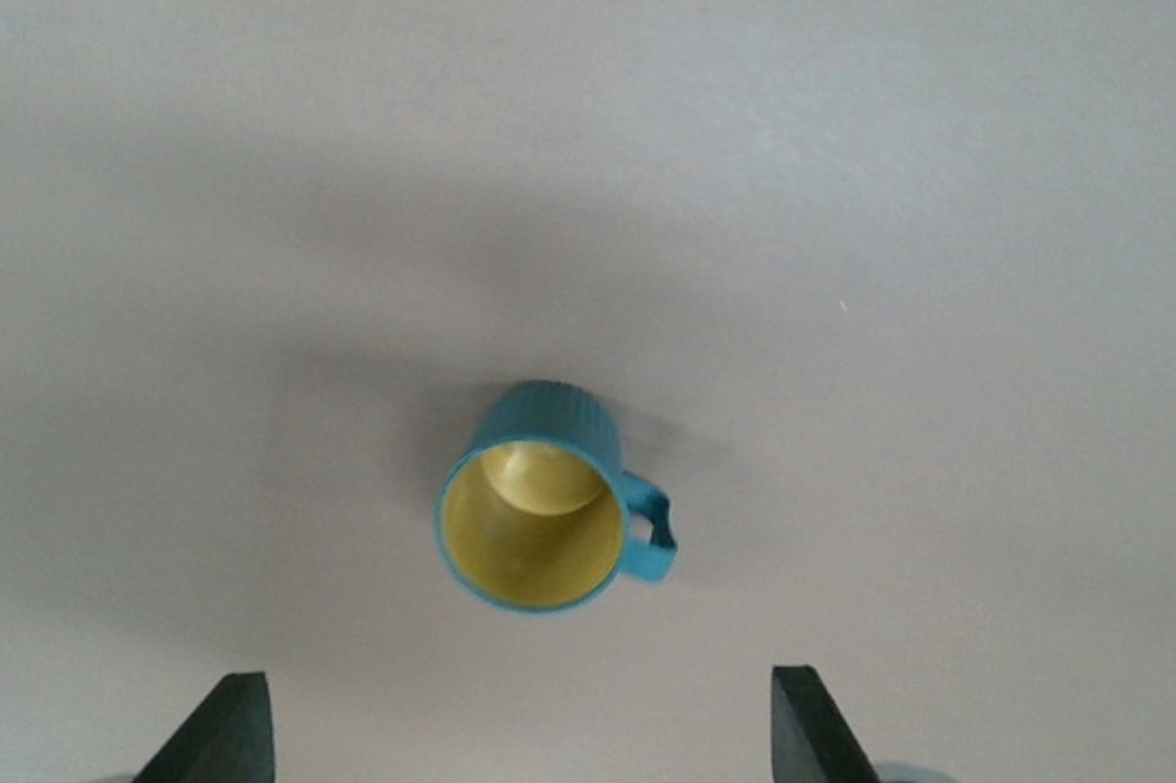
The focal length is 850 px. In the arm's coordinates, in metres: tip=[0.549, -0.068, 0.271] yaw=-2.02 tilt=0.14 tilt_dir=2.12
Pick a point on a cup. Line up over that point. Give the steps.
Cup: at (536, 503)
Spot straight below the gripper: (592, 367)
Gap right in the image: about -0.030 m
Gap up in the image: about -0.072 m
Image right, in the arm's axes = (cos(yaw), sin(yaw)) = (cos(-2.02), sin(-2.02)) = (-0.434, -0.901)
Image up, in the arm's axes = (-sin(yaw), cos(yaw)) = (0.901, -0.434)
Move = gap right * image right + gap up * image up = -0.030 * (-0.434, -0.901) + (-0.072) * (0.901, -0.434) = (-0.052, 0.058) m
New position = tip + move = (0.549, -0.068) + (-0.052, 0.058) = (0.497, -0.010) m
Distance to move = sqrt((-0.052)^2 + 0.058^2) = 0.078 m
Lined up already (within 0.02 m)? 0.078 >= 0.02, so no
